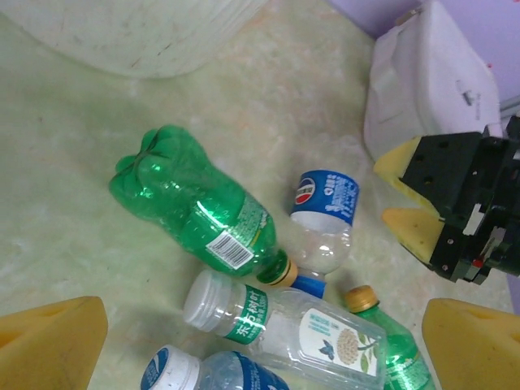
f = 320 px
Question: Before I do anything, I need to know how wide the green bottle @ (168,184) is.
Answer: 5.5 cm

